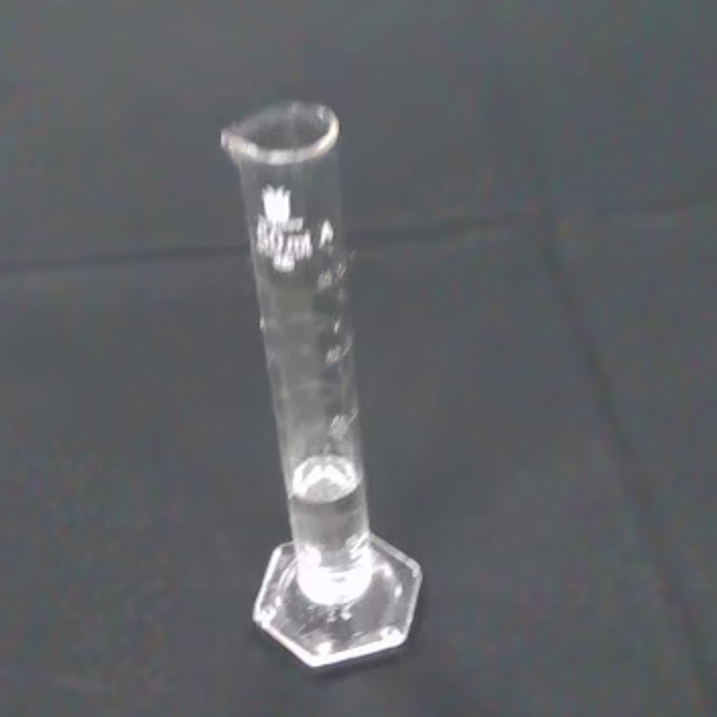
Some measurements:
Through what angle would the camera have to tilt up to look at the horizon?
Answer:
about 41°
